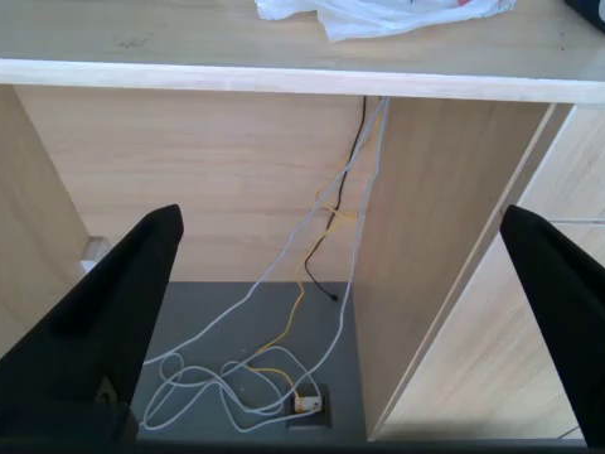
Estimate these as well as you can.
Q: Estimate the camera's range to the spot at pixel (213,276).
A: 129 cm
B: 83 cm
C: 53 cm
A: A
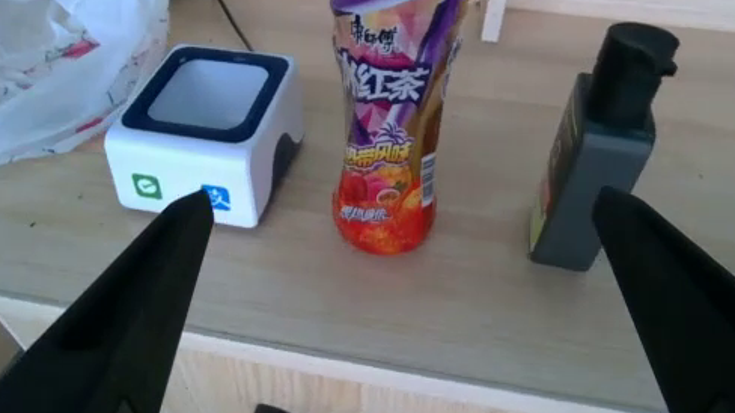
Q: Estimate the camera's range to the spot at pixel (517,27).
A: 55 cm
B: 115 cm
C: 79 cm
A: A
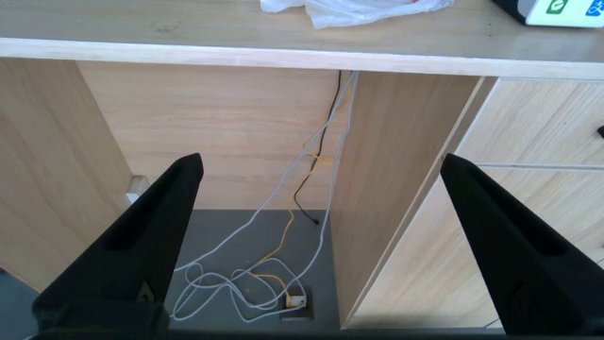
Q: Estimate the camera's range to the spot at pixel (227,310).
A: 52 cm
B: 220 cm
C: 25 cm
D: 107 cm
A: D
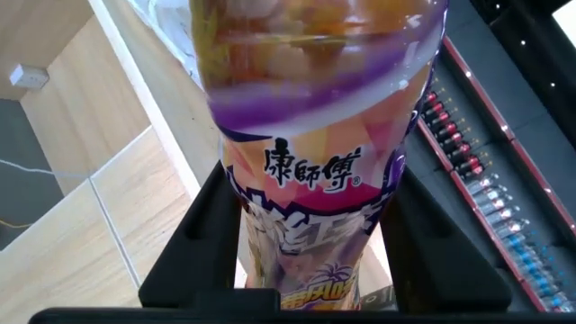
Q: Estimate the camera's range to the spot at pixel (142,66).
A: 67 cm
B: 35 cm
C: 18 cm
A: B
